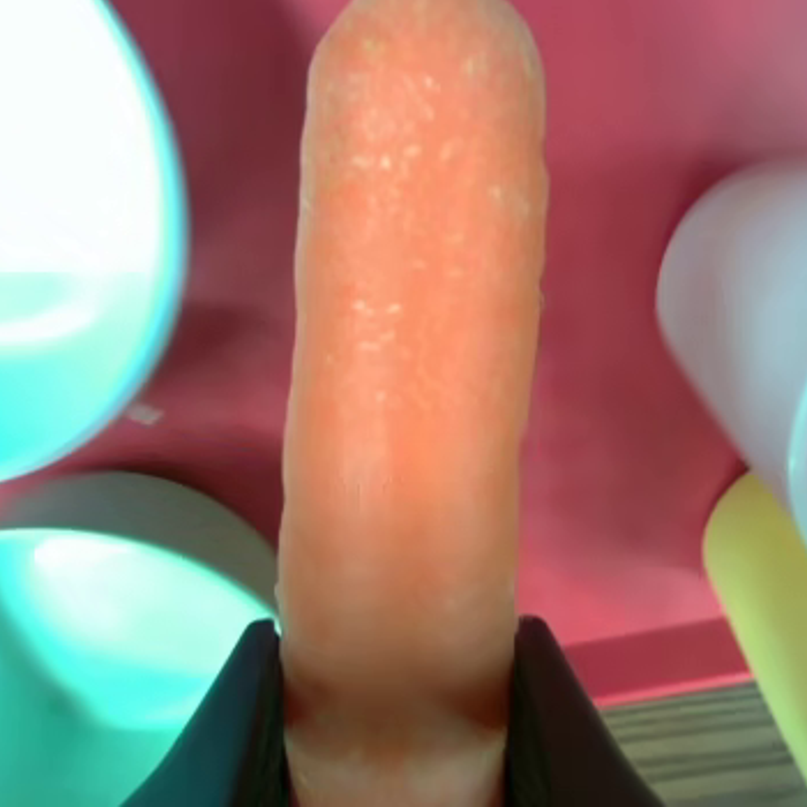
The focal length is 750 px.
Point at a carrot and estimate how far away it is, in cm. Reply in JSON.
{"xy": [420, 231], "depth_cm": 7.0}
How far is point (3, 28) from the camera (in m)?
0.16
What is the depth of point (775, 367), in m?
0.12
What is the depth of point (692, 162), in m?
0.18
